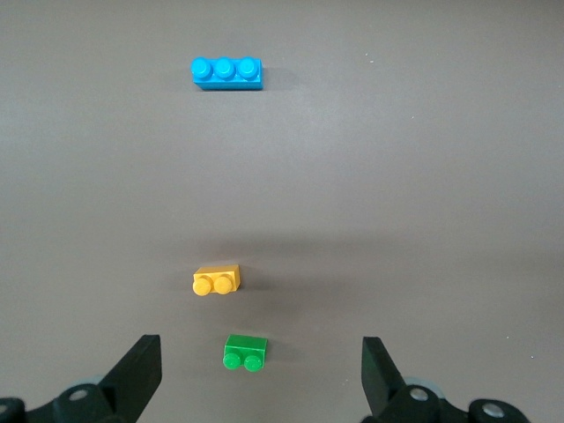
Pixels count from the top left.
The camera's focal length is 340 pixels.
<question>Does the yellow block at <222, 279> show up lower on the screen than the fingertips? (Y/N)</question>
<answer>N.</answer>
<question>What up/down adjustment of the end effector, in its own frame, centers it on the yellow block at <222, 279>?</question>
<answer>Down 6.0 centimetres.</answer>
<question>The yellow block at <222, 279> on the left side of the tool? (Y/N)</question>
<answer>Y.</answer>
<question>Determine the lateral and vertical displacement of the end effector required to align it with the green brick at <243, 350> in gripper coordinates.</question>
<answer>Left 5.3 centimetres, down 17.6 centimetres.</answer>
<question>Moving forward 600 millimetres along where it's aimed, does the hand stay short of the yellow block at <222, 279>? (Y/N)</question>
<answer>N.</answer>
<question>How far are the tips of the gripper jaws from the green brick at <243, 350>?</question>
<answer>About 39.1 centimetres.</answer>
